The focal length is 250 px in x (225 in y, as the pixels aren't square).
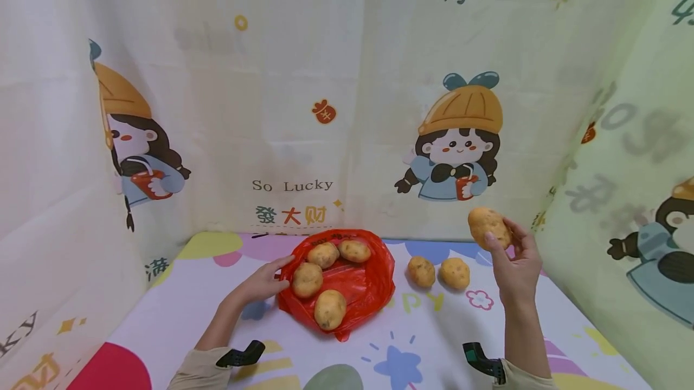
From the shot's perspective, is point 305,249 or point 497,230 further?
point 305,249

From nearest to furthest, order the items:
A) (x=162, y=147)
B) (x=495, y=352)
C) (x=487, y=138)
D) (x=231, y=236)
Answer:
1. (x=495, y=352)
2. (x=162, y=147)
3. (x=487, y=138)
4. (x=231, y=236)

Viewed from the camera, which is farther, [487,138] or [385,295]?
[487,138]

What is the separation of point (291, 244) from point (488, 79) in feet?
2.25

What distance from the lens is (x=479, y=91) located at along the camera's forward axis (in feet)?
1.94

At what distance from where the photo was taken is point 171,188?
622 millimetres

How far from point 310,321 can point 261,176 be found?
0.39 meters

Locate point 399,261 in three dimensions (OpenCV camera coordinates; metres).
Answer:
(0.140, 0.204, 0.685)

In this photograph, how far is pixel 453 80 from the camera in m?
0.58

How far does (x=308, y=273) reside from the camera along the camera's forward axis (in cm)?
56.0

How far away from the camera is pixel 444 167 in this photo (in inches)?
27.08

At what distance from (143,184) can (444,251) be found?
2.758ft

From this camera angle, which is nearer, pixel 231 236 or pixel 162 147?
pixel 162 147

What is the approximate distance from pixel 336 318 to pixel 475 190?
538mm

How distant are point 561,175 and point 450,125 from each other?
1.226 ft

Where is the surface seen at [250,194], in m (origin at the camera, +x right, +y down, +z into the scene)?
(-0.262, 0.001, 0.672)

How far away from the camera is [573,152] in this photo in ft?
2.17

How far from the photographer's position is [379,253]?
25.23 inches

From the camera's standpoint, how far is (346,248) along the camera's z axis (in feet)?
2.16

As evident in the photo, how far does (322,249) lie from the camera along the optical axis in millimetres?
639

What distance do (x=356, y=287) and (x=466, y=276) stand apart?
270 mm

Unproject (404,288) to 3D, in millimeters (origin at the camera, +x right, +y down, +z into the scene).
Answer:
(135, 252, 605)

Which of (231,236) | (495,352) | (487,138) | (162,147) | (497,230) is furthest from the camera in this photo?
(231,236)
